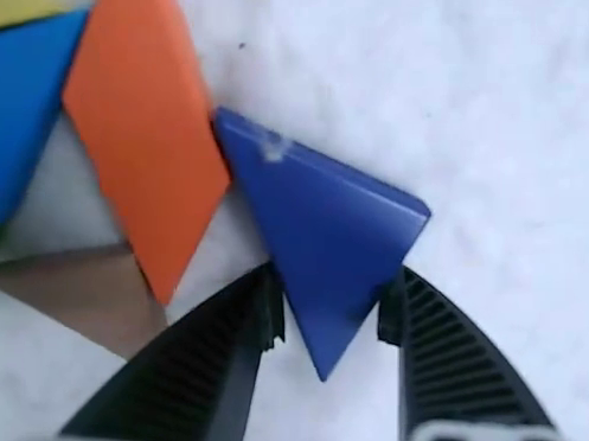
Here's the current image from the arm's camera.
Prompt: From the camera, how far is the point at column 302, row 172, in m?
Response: About 0.104 metres from the camera.

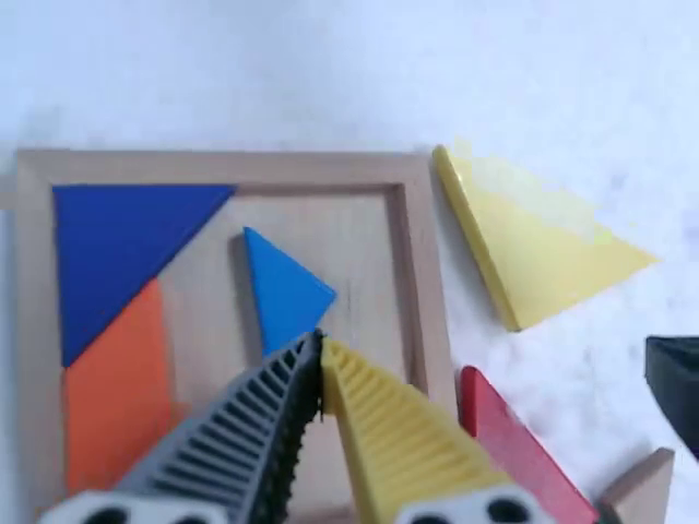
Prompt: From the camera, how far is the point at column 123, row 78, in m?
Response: About 0.153 metres from the camera.

